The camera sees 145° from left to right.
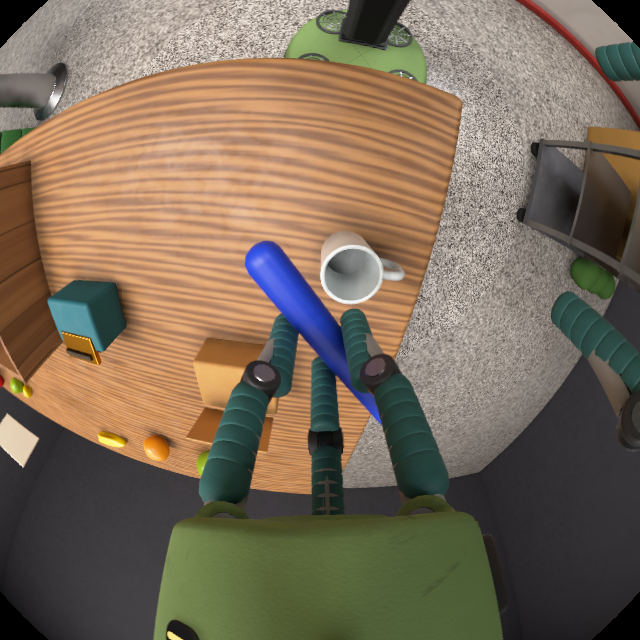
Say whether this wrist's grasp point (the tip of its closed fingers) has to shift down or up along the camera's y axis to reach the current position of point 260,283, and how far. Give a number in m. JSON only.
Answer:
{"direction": "up", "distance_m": 0.031}

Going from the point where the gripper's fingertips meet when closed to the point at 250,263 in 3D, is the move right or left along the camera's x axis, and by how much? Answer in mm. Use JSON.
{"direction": "left", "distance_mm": 29}

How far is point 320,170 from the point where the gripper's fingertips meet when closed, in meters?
0.26

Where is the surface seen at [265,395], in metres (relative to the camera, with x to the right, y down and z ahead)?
(-0.019, 0.026, 0.082)

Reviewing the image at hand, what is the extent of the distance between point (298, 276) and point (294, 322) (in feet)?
0.07

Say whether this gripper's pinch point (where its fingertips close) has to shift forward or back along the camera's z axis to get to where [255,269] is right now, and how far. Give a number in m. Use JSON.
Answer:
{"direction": "back", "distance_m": 0.029}

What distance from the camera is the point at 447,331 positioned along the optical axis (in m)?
1.45

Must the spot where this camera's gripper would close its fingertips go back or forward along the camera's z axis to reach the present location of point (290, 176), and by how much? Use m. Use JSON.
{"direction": "forward", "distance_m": 0.157}

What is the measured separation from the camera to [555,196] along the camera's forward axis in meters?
0.85

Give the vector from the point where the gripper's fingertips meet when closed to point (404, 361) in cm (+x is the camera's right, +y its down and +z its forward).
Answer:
(54.9, 25.5, 144.0)

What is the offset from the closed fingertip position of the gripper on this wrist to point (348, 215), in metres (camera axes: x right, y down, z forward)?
(0.037, -0.154, 0.186)

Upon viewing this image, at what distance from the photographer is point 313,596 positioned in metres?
0.02

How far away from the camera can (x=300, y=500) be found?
8.347 feet

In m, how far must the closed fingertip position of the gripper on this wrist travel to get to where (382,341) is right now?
0.32

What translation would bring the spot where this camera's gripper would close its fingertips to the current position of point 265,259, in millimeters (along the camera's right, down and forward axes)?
(-23, -40, -31)

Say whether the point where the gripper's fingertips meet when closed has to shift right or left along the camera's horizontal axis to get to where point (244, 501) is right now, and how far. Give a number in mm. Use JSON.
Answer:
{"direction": "left", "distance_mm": 20}

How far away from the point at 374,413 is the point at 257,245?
0.398 feet

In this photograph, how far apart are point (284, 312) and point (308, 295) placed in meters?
0.01

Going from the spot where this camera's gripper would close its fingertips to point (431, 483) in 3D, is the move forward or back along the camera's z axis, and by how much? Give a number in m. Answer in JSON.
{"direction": "back", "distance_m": 0.082}

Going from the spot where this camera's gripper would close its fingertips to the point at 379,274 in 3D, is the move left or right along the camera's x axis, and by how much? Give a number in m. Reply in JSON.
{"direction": "right", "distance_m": 0.066}
